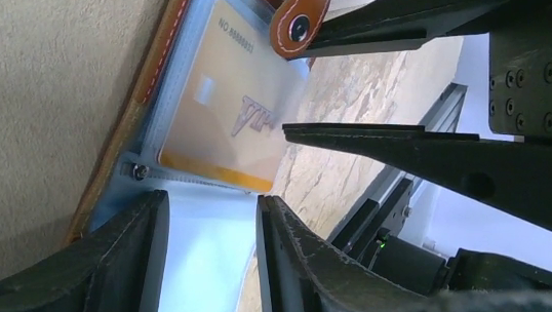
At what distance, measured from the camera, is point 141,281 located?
0.348 ft

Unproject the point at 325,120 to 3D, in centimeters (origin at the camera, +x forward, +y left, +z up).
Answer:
(26.1, -2.8, 2.1)

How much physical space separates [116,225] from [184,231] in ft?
0.204

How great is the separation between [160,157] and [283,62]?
0.232 feet

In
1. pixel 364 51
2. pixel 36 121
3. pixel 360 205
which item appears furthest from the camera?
pixel 360 205

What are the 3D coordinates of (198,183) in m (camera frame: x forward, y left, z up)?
(0.163, 0.029, -0.010)

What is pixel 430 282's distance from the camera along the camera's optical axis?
14.89 inches

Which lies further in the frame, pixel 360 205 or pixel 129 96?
pixel 360 205

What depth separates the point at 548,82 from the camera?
0.138 m

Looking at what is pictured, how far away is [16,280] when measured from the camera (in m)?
0.072

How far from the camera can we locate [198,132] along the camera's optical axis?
14.8cm

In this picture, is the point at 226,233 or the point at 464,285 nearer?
the point at 226,233

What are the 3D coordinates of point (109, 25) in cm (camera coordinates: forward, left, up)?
(11.2, 4.5, 3.5)

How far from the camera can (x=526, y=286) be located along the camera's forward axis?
1.145 ft

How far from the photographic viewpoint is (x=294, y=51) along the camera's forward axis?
153 mm

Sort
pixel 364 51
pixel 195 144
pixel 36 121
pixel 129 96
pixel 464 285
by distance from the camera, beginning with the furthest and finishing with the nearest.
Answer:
1. pixel 464 285
2. pixel 364 51
3. pixel 195 144
4. pixel 129 96
5. pixel 36 121

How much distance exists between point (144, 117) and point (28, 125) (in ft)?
0.108

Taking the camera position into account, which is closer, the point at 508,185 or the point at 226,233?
the point at 508,185

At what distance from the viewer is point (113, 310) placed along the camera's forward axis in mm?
81

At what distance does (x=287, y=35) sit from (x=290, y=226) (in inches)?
2.76

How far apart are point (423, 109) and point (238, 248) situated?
12.61 inches

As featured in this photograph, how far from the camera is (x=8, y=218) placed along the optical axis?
0.352 feet

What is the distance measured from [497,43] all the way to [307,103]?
0.092 meters
